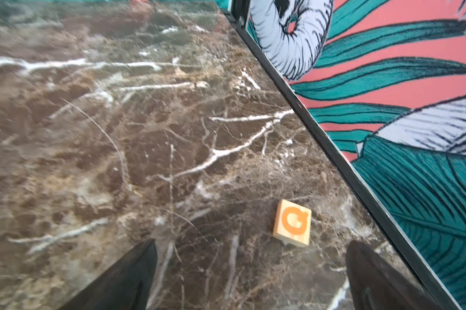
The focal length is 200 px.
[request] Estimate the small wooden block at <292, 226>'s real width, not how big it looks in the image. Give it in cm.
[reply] Close to 3.2 cm.
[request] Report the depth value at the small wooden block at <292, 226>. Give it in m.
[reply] Maybe 0.175 m.
